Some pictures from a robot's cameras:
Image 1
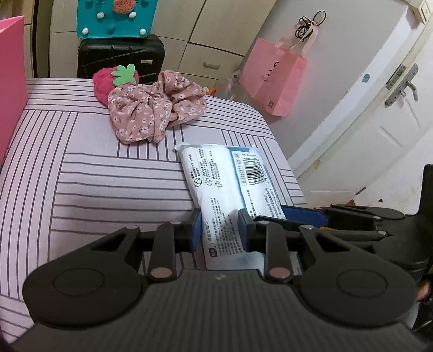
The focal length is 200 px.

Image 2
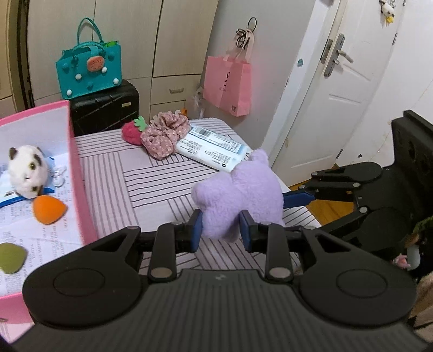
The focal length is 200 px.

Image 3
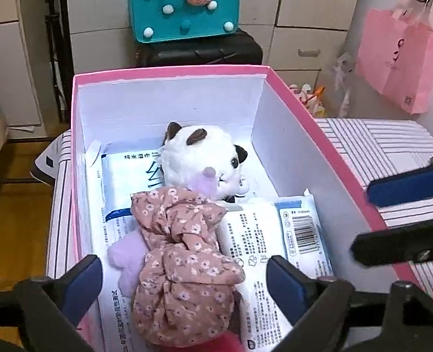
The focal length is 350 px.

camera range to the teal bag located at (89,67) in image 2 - 25 inches
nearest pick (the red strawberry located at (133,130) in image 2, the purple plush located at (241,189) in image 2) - the purple plush
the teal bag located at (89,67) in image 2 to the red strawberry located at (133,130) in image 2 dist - 23 inches
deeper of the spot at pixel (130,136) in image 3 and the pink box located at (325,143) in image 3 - the spot at pixel (130,136) in image 3
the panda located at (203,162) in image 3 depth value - 11 inches
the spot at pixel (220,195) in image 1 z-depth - 7 inches
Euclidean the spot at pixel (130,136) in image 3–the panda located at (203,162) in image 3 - 5 inches
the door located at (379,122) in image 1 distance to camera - 24 inches
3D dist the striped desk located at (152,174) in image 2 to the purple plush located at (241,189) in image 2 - 8 inches
